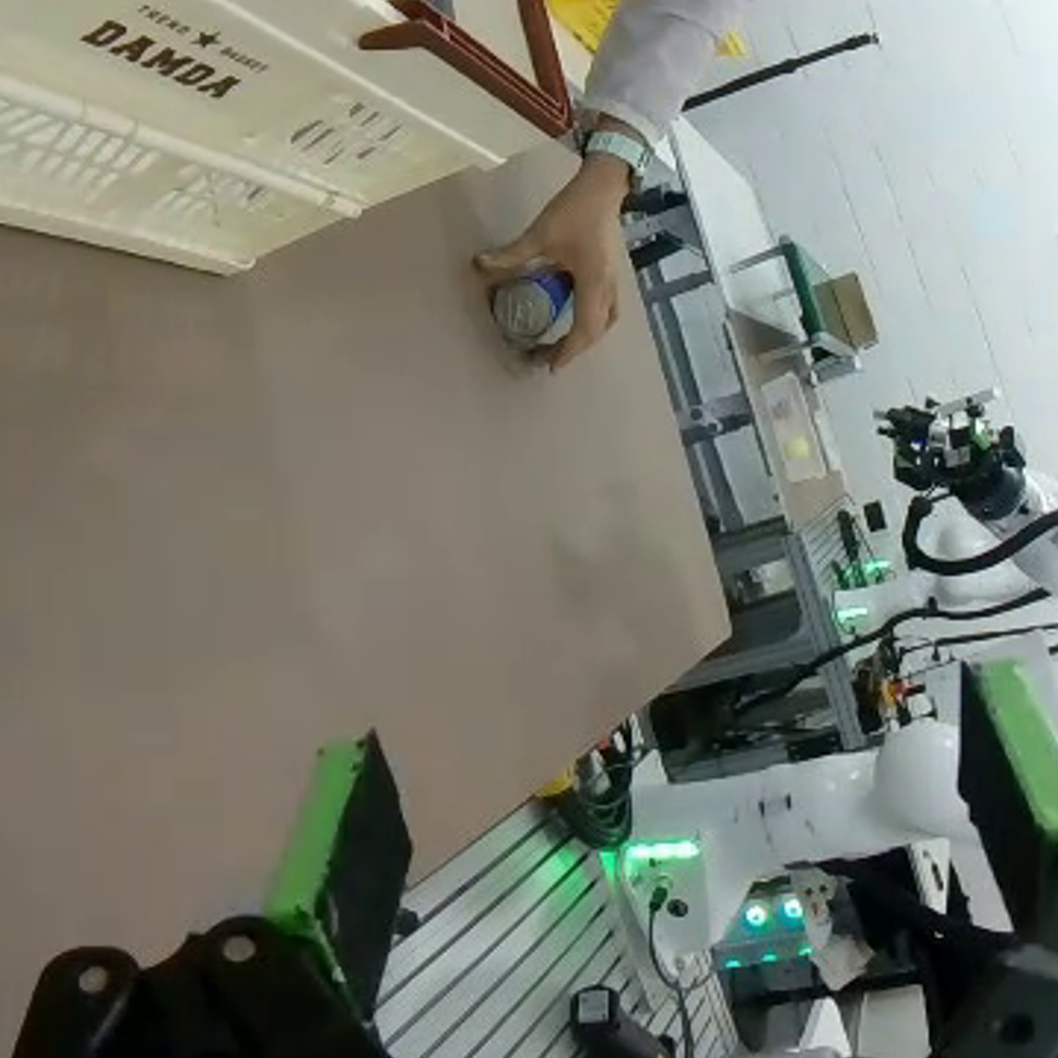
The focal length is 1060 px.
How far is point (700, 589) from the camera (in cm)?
122.9
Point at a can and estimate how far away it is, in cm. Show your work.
Position in the image: (536, 304)
Opposite edges: (494, 319), (572, 303)
Size in pixels = √((572 − 494)² + (319 − 303)²) = 80 px
True size ≈ 7.5 cm
Depth = focal length × true size ÷ size in pixels = 1060 × 7.5 ÷ 80 = 99.4 cm
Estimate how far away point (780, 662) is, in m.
2.63
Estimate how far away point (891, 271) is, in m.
4.00
